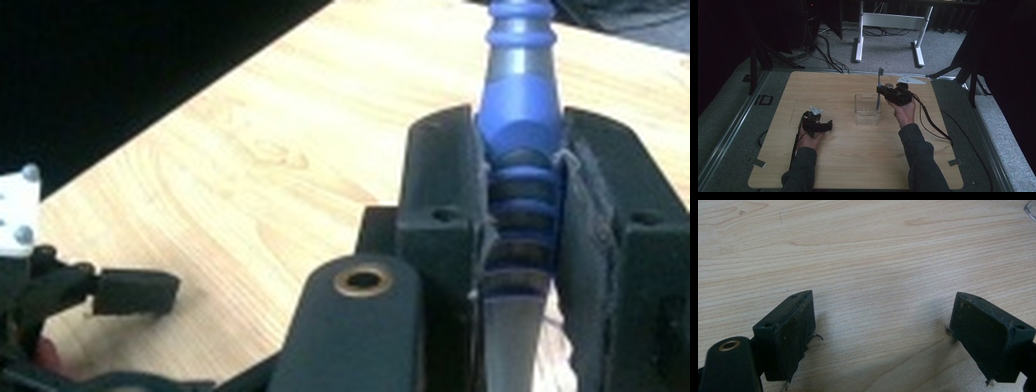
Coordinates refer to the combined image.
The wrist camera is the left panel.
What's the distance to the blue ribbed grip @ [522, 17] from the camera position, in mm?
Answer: It's roughly 99 millimeters from the lens.
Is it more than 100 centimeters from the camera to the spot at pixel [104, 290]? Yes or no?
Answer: No.
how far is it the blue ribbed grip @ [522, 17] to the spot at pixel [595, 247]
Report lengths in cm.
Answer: 3.6 centimeters or so.
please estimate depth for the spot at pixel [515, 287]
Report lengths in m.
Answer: That's 0.099 meters.
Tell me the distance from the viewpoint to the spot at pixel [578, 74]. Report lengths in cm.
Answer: 44.3 centimeters.
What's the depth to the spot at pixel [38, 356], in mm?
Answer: It's 382 millimeters away.
